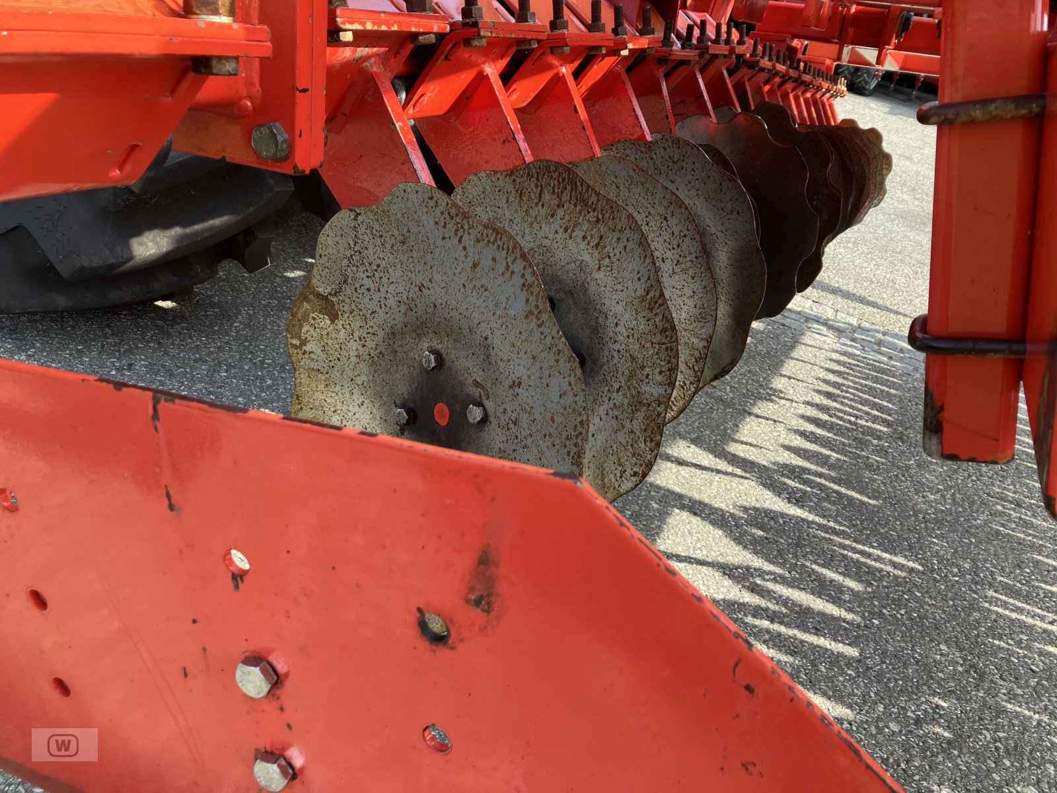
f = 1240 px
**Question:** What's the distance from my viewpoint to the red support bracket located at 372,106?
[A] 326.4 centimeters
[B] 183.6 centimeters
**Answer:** B

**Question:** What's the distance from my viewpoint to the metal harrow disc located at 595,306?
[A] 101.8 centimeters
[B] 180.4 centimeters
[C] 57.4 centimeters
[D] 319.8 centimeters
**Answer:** B

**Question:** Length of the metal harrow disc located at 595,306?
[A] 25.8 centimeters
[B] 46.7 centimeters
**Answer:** B

